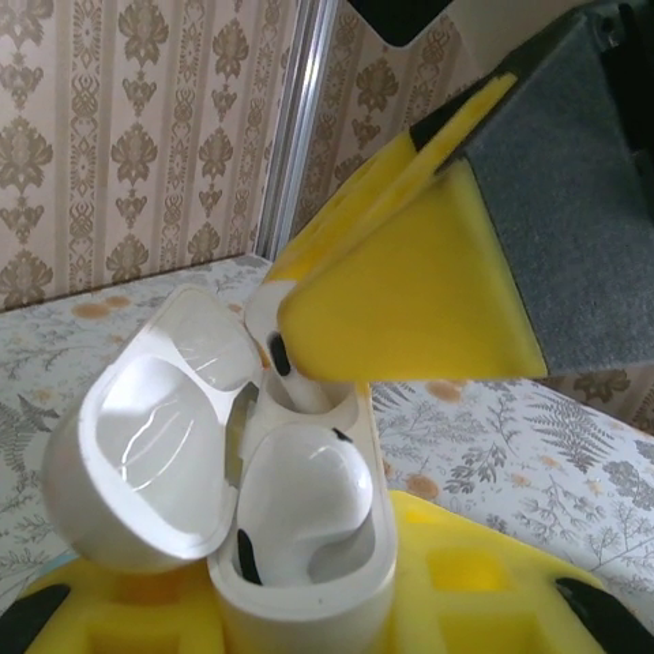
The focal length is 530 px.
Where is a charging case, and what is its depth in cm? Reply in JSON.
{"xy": [141, 476], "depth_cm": 5.4}
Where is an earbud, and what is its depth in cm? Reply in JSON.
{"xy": [307, 483], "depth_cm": 5.6}
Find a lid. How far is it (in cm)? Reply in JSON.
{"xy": [147, 432], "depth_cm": 6.0}
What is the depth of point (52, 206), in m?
0.575
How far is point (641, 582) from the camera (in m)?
0.405
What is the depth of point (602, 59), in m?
0.081
